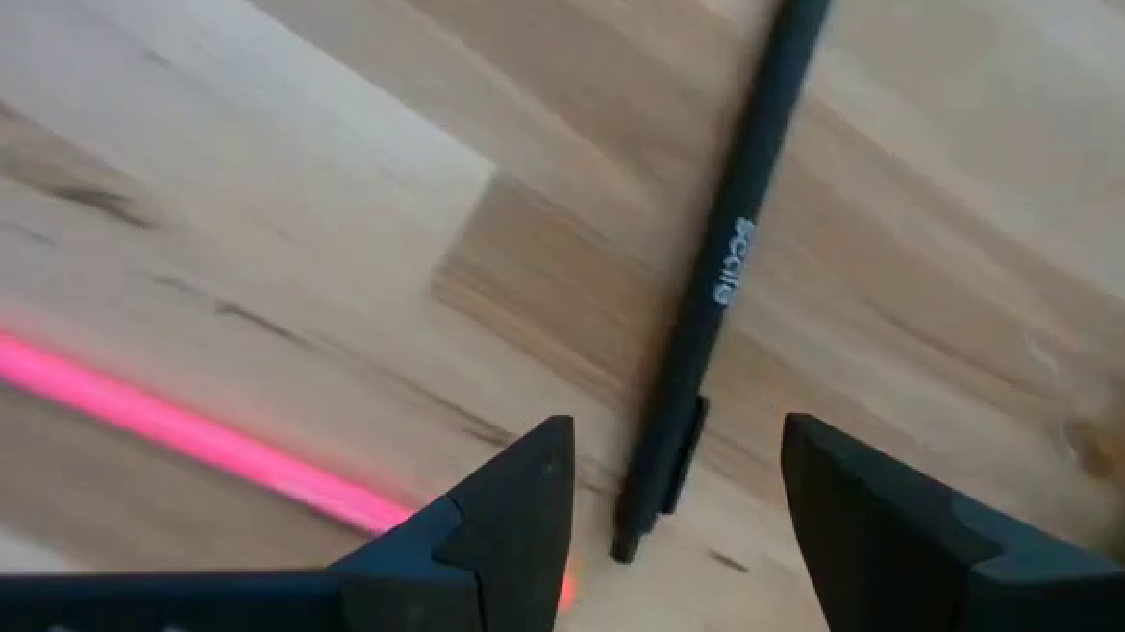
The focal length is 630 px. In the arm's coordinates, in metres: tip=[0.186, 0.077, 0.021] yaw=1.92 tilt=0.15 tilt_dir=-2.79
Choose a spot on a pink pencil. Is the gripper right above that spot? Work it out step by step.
Pink pencil: pixel (174, 427)
Going straight down, the gripper lands at: (674, 388)
Gap right in the picture: about -0.113 m
Gap up in the picture: about -0.010 m
Picture right, in the arm's axes = (cos(yaw), sin(yaw)) = (cos(1.92), sin(1.92)) = (-0.342, 0.940)
Picture up, in the arm's axes = (-sin(yaw), cos(yaw)) = (-0.940, -0.342)
Move = gap right * picture right + gap up * picture up = -0.113 * (-0.342, 0.940) + (-0.010) * (-0.940, -0.342) = (0.048, -0.103) m
Goal = tip + move = (0.186, 0.077) + (0.048, -0.103) = (0.234, -0.026) m
Distance to move = sqrt(0.048^2 + (-0.103)^2) = 0.114 m
Lined up (within 0.02 m)? 0.114 >= 0.02, so no
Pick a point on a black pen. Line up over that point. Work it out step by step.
Black pen: pixel (727, 275)
Going straight down, the gripper lands at: (674, 388)
Gap right in the picture: about 0.010 m
Gap up in the picture: about 0.025 m
Picture right, in the arm's axes = (cos(yaw), sin(yaw)) = (cos(1.92), sin(1.92)) = (-0.342, 0.940)
Picture up, in the arm's axes = (-sin(yaw), cos(yaw)) = (-0.940, -0.342)
Move = gap right * picture right + gap up * picture up = 0.010 * (-0.342, 0.940) + 0.025 * (-0.940, -0.342) = (-0.027, 0.001) m
Goal = tip + move = (0.186, 0.077) + (-0.027, 0.001) = (0.159, 0.078) m
Distance to move = sqrt((-0.027)^2 + 0.001^2) = 0.027 m
Already lined up (within 0.02 m)? 0.027 >= 0.02, so no
